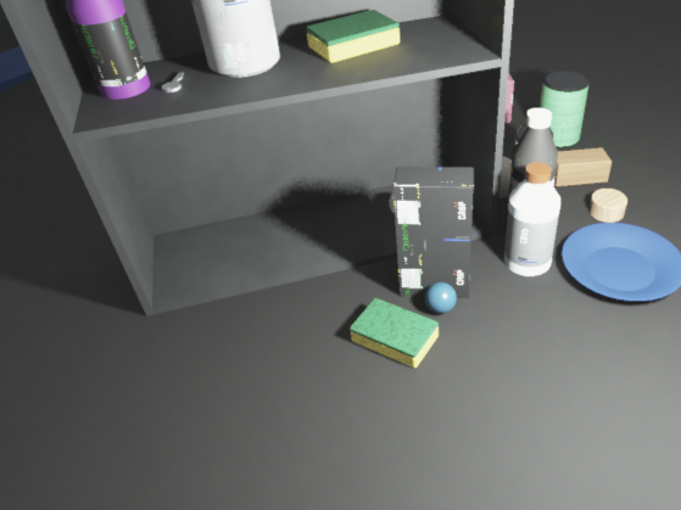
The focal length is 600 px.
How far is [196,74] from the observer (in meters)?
0.721

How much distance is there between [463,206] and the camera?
0.668 metres

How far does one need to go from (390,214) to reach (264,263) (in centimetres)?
20.0

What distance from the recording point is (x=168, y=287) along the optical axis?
0.829 meters

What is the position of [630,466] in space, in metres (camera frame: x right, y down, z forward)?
(0.284, 0.208, 0.564)

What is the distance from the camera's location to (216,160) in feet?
2.845

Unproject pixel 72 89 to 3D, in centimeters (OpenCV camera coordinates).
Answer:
(-28.6, -17.8, 67.4)

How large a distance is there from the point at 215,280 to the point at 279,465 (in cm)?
29.8

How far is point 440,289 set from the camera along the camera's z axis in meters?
0.726

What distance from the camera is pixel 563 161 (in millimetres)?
905

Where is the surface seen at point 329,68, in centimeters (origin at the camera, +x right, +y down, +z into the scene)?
(-1.2, -21.6, 70.0)

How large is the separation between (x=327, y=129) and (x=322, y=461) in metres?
0.470

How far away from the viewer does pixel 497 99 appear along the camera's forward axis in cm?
71.6

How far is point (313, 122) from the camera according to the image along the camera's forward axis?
0.861 meters

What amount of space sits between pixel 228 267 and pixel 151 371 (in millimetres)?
180

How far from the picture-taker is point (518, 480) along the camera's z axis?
570 mm

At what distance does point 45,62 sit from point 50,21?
78 millimetres
